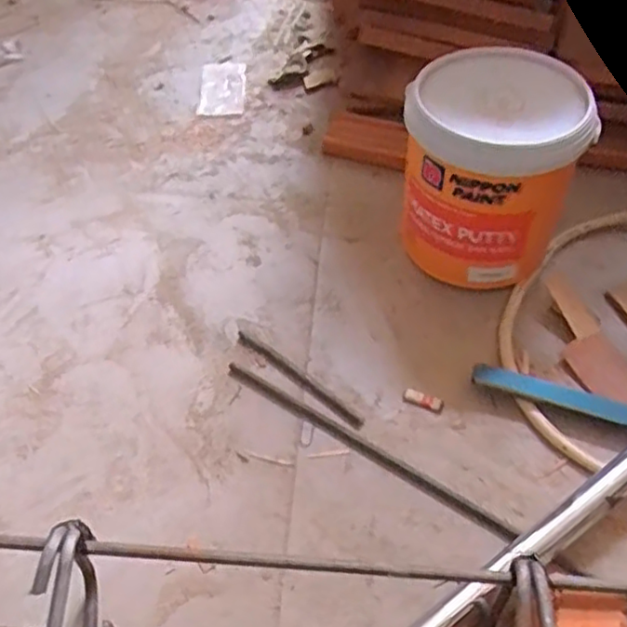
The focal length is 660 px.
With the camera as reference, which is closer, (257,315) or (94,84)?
(257,315)

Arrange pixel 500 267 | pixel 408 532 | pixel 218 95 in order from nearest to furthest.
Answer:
1. pixel 408 532
2. pixel 500 267
3. pixel 218 95

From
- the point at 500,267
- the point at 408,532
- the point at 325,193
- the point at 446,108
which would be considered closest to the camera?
the point at 408,532

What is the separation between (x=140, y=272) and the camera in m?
0.654

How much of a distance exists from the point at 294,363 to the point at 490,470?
19.1 centimetres

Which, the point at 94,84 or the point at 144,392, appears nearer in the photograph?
the point at 144,392

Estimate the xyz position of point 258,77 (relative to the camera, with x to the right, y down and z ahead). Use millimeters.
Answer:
(-71, -302, 838)

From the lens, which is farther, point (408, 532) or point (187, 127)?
point (187, 127)

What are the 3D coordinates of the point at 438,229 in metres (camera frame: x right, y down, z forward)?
(0.116, -0.078, 0.609)

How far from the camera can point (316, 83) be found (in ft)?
2.709

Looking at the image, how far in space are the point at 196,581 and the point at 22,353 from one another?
26.9 centimetres

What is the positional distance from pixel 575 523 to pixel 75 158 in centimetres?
63.0

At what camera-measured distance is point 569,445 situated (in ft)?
1.781

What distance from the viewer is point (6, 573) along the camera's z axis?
1.601 feet

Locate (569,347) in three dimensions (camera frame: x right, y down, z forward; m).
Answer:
(0.234, 0.031, 0.597)

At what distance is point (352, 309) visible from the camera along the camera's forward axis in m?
0.624

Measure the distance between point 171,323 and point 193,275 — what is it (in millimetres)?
64

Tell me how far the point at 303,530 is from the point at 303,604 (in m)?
0.052

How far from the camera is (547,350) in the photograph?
1.955 ft

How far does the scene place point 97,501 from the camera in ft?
1.675

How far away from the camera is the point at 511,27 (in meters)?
0.744

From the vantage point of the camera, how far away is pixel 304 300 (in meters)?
0.628

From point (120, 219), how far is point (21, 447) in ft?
0.873
